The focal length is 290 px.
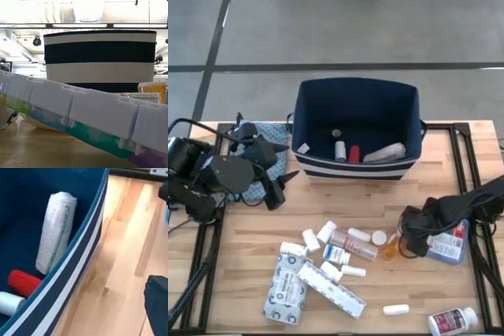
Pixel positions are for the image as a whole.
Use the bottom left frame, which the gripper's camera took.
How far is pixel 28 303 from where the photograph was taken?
299mm

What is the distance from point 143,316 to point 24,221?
348 mm

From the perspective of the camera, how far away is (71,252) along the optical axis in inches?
13.56

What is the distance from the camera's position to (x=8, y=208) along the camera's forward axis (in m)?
0.66

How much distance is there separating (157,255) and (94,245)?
0.14 metres

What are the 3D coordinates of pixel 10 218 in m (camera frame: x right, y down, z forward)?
(-0.180, -0.081, 0.671)

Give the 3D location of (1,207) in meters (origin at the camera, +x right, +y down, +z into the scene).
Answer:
(-0.193, -0.102, 0.638)

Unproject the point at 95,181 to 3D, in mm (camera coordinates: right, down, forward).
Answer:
(19, -130, 527)

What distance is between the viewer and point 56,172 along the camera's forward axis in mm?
552

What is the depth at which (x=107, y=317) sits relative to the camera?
55.1 centimetres

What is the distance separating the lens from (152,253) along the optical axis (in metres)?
0.63

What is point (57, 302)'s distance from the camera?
1.403 ft

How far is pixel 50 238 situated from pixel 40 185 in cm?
12.4

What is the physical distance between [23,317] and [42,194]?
36.4 cm

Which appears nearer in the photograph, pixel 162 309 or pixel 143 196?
pixel 162 309

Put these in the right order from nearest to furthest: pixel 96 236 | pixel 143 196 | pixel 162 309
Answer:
pixel 162 309 < pixel 96 236 < pixel 143 196

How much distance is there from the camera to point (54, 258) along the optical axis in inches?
22.53

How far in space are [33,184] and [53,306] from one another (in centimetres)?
29.9

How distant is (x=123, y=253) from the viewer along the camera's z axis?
634mm

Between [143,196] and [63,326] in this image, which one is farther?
[143,196]

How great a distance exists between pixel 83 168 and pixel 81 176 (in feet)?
0.06

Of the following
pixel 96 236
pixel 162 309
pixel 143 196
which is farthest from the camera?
pixel 143 196

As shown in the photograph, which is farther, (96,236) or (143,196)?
(143,196)
